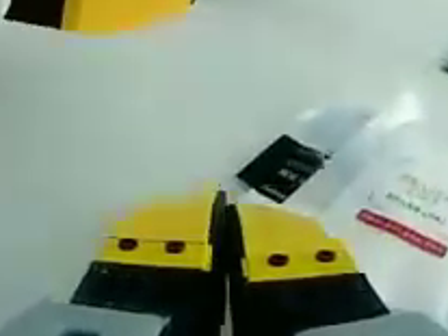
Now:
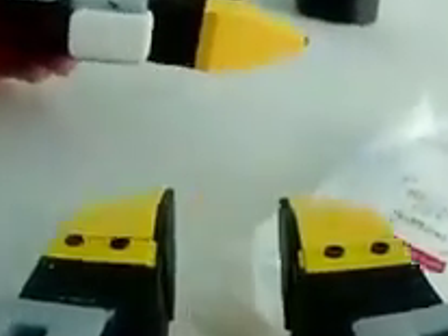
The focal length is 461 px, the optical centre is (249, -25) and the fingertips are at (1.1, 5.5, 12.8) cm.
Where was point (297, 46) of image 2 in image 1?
[182, 6]
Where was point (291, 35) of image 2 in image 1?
out of view
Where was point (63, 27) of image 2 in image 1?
out of view
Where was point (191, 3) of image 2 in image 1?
out of view
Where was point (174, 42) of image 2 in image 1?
out of view
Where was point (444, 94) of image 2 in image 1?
[351, 68]
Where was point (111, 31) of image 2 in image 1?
out of view
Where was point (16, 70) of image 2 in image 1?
out of view
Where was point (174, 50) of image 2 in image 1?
[37, 7]
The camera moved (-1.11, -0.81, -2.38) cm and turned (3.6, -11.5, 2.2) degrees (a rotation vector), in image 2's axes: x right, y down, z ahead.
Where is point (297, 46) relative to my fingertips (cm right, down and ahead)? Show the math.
Match in image 1: (182, 6)
Lens distortion: too large to triangulate
Estimated depth ≈ 19.4 cm
Right of the camera = (x - centre x) · depth / focal length = (297 - 249) · 19.4 / 461 = 2.0 cm
Down from the camera = (y - centre y) · depth / focal length = (46 - (-25)) · 19.4 / 461 = 3.0 cm
From the fingertips = (right, down, depth) - fingertips = (2.0, 3.0, 19.4) - (1.1, 5.5, 12.8) = (0.9, -2.5, 6.6) cm
Between the fingers? no
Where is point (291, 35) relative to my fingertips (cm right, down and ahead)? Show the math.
Match in image 1: out of view, so can't triangulate
Estimated depth ≈ 19.3 cm
Right of the camera = (x - centre x) · depth / focal length = (291 - 249) · 19.3 / 461 = 1.8 cm
Down from the camera = (y - centre y) · depth / focal length = (35 - (-25)) · 19.3 / 461 = 2.5 cm
From the fingertips = (right, down, depth) - fingertips = (1.8, 2.5, 19.3) - (1.1, 5.5, 12.8) = (0.7, -3.0, 6.5) cm
Between the fingers? no
